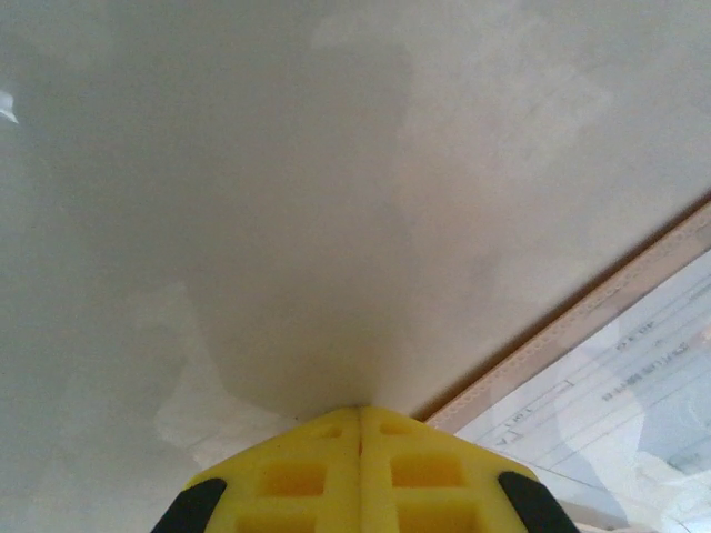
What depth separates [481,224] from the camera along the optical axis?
0.217 feet

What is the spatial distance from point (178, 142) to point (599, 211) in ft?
0.207

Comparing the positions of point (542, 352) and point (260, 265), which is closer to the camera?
point (260, 265)

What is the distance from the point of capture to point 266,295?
0.065 meters

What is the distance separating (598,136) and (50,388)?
0.295 ft

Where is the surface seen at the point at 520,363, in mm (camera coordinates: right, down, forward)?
(35, 21, 92)

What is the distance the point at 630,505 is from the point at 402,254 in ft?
0.587

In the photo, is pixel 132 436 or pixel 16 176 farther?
pixel 132 436

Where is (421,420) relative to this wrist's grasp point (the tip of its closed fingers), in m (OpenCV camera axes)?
(0.013, 0.000, 0.006)

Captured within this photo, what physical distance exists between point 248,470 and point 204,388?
0.017 m

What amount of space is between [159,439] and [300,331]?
0.037 m

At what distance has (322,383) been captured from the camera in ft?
0.269

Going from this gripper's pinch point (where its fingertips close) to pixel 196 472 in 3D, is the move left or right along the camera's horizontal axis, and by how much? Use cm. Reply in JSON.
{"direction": "left", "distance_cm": 3.5}

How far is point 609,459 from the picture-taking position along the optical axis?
139 mm

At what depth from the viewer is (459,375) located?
0.298 feet

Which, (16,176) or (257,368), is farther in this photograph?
(257,368)

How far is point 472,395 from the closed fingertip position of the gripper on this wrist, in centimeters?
2.5

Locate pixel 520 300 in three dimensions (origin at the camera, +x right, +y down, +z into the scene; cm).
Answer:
(3.0, 0.6, 8.0)

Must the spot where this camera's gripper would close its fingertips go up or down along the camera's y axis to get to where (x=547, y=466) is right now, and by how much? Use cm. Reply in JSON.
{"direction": "down", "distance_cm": 2.6}

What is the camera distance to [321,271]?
0.065m

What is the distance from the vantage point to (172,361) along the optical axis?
70 millimetres

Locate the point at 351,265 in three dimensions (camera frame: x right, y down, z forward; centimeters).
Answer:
(-0.1, 0.0, 6.6)

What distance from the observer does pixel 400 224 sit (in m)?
0.063

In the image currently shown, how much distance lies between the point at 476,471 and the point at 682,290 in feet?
0.197

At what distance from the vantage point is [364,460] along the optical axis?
0.068 metres
